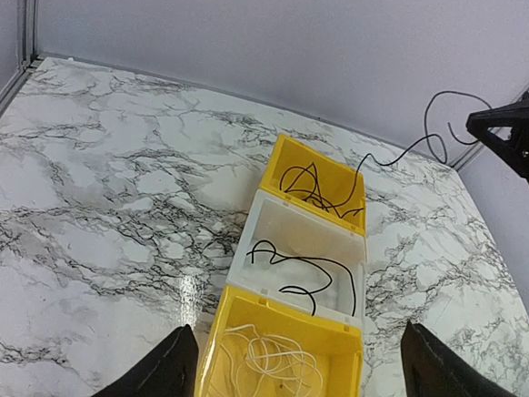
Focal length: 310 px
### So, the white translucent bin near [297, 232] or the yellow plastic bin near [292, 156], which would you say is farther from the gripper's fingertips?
The yellow plastic bin.

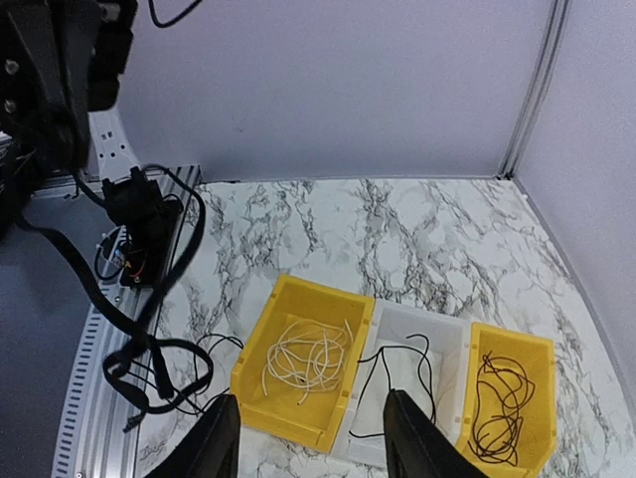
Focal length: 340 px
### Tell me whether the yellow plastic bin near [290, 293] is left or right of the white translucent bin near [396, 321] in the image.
Left.

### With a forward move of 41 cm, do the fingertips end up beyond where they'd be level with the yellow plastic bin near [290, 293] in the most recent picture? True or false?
True.

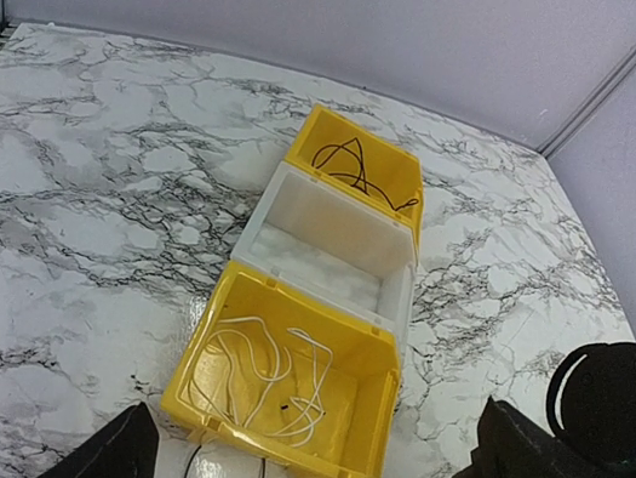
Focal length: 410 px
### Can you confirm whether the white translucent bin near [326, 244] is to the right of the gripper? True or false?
True.

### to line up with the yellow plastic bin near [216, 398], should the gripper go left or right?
Left.

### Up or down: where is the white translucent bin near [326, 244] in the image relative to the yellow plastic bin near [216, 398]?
Up.

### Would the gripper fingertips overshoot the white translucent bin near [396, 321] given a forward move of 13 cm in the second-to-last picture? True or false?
False.

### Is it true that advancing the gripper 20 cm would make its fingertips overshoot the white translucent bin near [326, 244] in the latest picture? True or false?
False.

